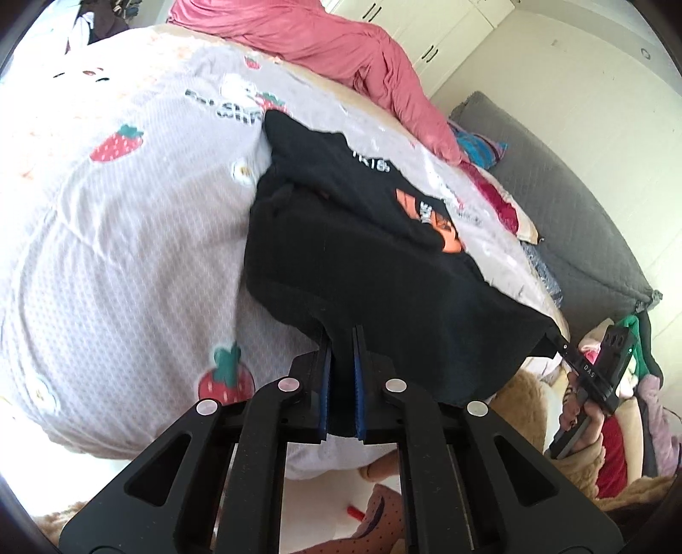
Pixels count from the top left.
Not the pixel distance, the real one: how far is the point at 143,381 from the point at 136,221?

4.1 inches

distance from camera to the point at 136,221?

5.4 inches

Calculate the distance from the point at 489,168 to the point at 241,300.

76.4 inches

